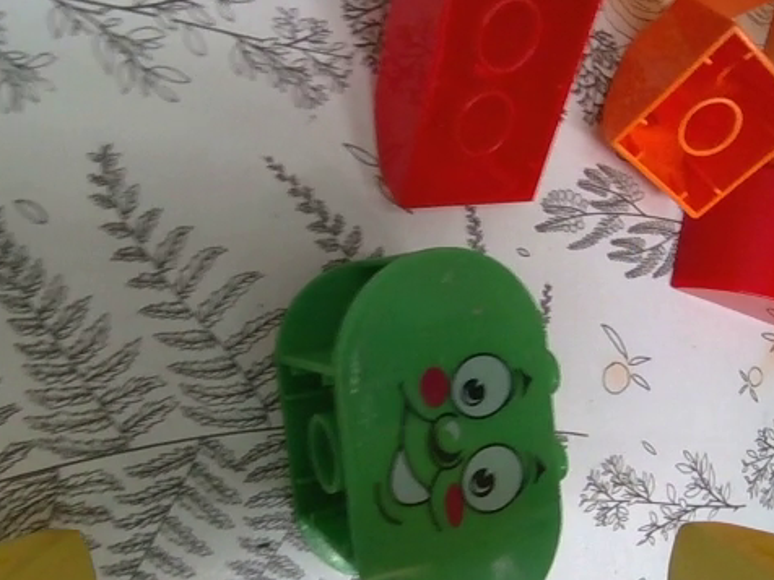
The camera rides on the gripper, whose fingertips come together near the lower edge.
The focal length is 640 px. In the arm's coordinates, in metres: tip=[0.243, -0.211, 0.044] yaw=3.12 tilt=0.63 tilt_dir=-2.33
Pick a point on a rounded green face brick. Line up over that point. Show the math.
Rounded green face brick: pixel (447, 450)
Where the gripper would land: (383, 554)
Error right in the image ≈ 0.011 m
Error up in the image ≈ 0.015 m
Image right, in the arm's axes = (cos(yaw), sin(yaw)) = (cos(3.12), sin(3.12)) = (-1.000, 0.022)
Image up, in the arm's axes = (-sin(yaw), cos(yaw)) = (-0.022, -1.000)
Move = error right · image right + error up · image up = 0.011 · (-1.000, 0.022) + 0.015 · (-0.022, -1.000) = (-0.011, -0.015) m
Goal = tip + move = (0.243, -0.211) + (-0.011, -0.015) = (0.232, -0.226) m
Length of the move = √((-0.011)² + (-0.015)²) = 0.019 m
Lined up already (within 0.02 m)? 0.019 < 0.02, so yes
